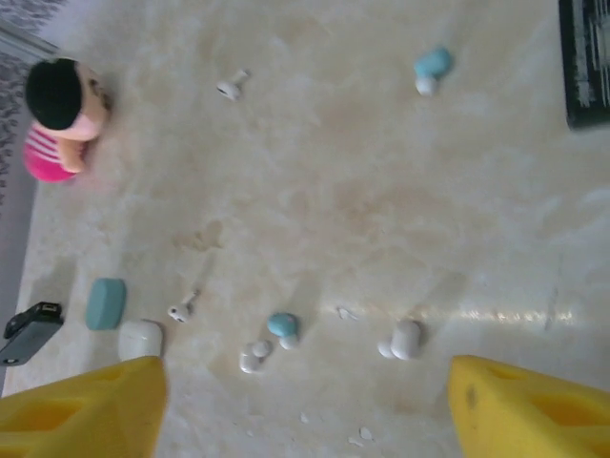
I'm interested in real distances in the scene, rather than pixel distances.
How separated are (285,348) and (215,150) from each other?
0.201m

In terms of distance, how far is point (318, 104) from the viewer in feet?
0.955

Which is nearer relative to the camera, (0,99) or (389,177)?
(389,177)

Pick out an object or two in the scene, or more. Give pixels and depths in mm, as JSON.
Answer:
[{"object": "blue earbud", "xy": [281, 325], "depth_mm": 263}]

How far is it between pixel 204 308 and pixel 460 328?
0.221 metres

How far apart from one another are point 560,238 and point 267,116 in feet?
0.778

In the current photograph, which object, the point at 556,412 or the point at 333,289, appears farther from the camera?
the point at 333,289

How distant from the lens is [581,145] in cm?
18.2

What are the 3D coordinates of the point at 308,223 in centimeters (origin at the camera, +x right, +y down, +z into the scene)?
(0.2, -0.7, 27.9)

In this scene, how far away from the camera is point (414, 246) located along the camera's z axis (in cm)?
22.6

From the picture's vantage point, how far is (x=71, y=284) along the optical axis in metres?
0.521

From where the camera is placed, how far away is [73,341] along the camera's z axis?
0.488m

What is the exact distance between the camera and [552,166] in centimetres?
18.8

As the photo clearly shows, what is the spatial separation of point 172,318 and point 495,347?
0.285 metres

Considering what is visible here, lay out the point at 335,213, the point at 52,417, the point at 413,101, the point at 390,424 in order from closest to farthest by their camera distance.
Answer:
the point at 52,417
the point at 390,424
the point at 413,101
the point at 335,213

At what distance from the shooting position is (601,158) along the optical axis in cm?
17.6

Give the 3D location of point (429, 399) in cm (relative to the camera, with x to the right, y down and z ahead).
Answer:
(6.9, 9.2, 20.6)

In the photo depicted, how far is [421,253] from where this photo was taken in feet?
0.731
